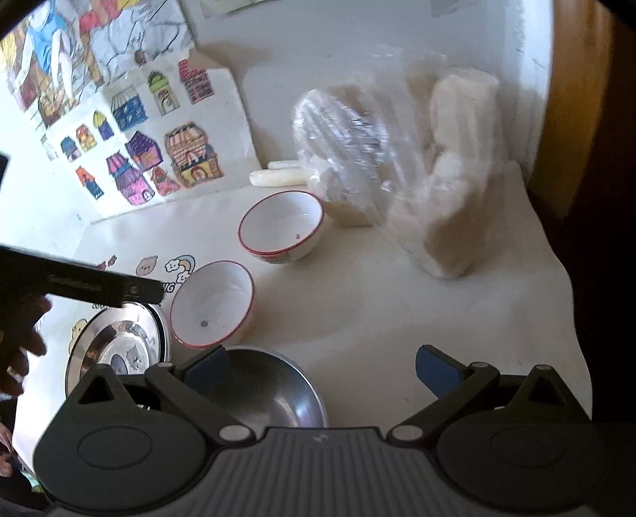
Q: How far from the camera would you say point (305, 344) is in inches? Leave out the unit.
A: 9.6
Q: From this vantage point, how far off is point (536, 105) in inches? Leave out the unit.
A: 8.6
Q: Can you tell me which is farther away, point (318, 232) or point (82, 193)?
A: point (82, 193)
Q: is point (198, 82) nearer to camera compared to point (350, 87)
A: No
Q: What's the z-distance of point (396, 299) from the camera in inches? Leave out the unit.
A: 9.8
Q: Find the distance between point (305, 344) and point (396, 299). I need it in inches. Leave out the unit.
A: 3.4
